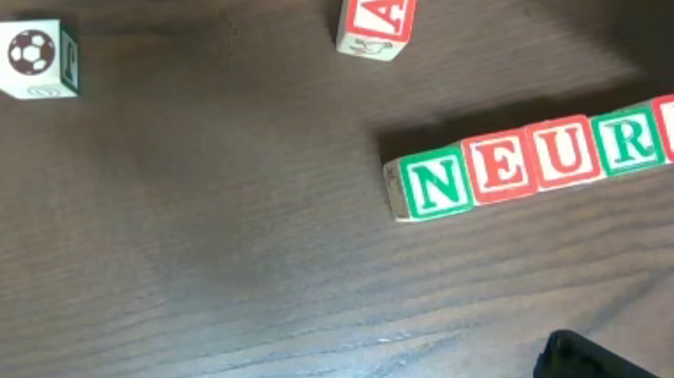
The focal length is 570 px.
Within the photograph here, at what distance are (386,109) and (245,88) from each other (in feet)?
0.233

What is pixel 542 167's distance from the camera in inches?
10.59

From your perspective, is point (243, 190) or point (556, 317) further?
point (556, 317)

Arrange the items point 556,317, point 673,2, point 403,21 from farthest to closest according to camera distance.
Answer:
point 673,2 > point 556,317 > point 403,21

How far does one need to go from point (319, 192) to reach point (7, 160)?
6.04 inches

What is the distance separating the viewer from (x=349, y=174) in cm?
28.5

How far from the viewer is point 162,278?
0.268 metres

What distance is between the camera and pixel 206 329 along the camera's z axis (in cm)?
27.0

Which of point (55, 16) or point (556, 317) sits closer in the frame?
point (55, 16)

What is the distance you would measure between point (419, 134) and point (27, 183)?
0.638 ft

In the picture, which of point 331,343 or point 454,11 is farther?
point 454,11

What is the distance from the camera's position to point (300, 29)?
0.939 feet

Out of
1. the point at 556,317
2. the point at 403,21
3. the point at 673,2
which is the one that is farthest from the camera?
the point at 673,2

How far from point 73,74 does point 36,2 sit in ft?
0.160

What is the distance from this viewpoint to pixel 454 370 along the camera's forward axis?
0.287m

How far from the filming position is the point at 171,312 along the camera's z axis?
0.877 ft

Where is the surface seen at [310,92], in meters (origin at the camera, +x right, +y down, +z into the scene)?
(-0.014, -0.048, 0.285)

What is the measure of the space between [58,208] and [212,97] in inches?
3.63

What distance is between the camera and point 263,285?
0.275m

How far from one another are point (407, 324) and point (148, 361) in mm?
125

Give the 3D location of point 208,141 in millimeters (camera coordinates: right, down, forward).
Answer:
(-64, -23, 275)

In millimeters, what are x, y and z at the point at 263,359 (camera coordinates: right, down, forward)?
(-36, 81, 273)

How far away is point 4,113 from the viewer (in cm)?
26.0
